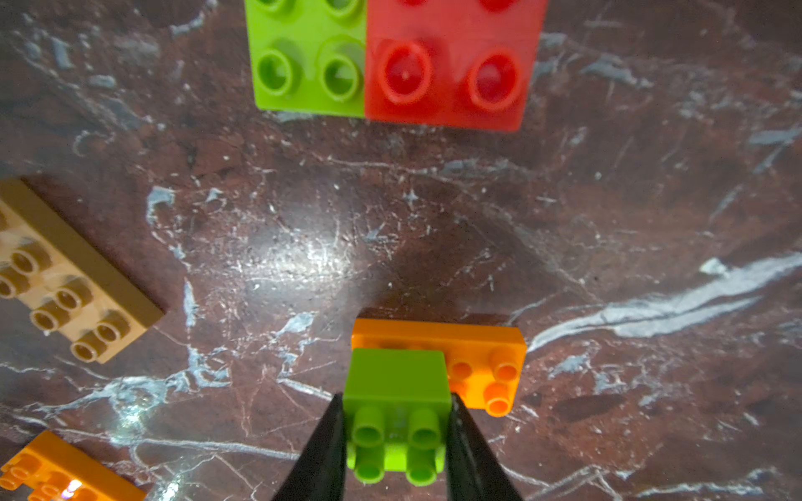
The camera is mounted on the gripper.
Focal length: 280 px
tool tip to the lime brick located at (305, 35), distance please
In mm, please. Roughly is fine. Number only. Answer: 104
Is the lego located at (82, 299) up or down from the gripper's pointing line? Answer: up
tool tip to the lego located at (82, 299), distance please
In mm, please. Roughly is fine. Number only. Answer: 116
